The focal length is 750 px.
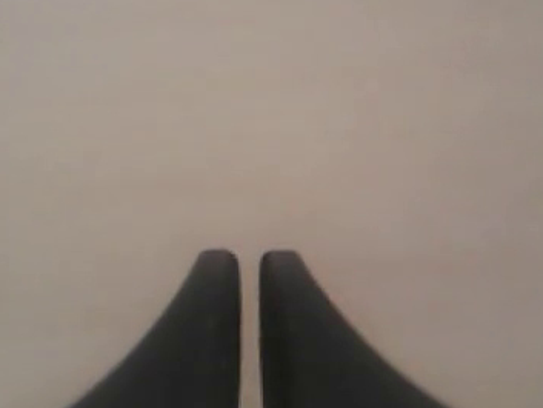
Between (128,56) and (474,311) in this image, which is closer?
(474,311)

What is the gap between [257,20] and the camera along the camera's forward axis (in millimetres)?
562

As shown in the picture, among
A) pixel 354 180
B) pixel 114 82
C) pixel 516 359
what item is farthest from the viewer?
pixel 114 82

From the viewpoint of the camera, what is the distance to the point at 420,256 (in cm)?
36.3

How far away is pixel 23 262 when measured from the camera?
1.262 ft

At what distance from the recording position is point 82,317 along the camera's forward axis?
1.160 feet

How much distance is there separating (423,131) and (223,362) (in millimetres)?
369

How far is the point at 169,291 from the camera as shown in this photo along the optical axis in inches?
14.15

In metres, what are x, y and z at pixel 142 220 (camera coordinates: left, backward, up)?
(0.068, -0.401, -0.009)

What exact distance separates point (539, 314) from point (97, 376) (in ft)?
0.62

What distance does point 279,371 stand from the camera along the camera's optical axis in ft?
0.28

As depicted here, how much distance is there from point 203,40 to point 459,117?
20.2 centimetres

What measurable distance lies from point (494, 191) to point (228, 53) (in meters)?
0.22

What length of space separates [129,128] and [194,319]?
15.30 inches

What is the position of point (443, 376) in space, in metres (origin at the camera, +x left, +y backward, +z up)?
(-0.068, -0.313, -0.068)

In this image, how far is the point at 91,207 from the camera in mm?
413

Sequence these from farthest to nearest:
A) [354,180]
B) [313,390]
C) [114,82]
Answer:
[114,82], [354,180], [313,390]

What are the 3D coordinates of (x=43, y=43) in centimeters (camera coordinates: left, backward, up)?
(17.4, -56.7, 12.2)

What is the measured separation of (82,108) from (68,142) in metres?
0.04

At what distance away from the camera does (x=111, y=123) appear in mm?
473

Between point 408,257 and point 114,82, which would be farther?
point 114,82

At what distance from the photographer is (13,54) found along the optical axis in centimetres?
55.9

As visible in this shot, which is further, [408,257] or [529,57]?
[529,57]
